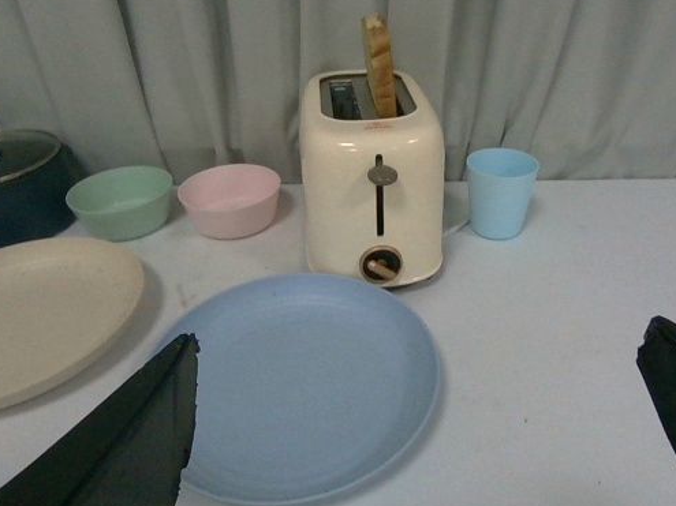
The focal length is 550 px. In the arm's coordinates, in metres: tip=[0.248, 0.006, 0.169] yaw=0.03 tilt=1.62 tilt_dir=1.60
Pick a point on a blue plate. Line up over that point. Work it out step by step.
Blue plate: pixel (303, 382)
Spot straight below the gripper: below the image
Gap right in the image ~ -0.056 m
Gap up in the image ~ 0.237 m
Image right, in the arm's axes = (cos(yaw), sin(yaw)) = (cos(0.03), sin(0.03)) = (1.000, 0.030)
Image up, in the arm's axes = (-sin(yaw), cos(yaw)) = (-0.030, 1.000)
Move = gap right * image right + gap up * image up = -0.056 * (1.000, 0.030) + 0.237 * (-0.030, 1.000) = (-0.063, 0.235) m
New position = tip + move = (0.248, 0.006) + (-0.063, 0.235) = (0.185, 0.241) m
Length of the move = sqrt((-0.063)**2 + 0.235**2) = 0.243 m
Already lined up (within 0.02 m)? 0.243 >= 0.02, so no
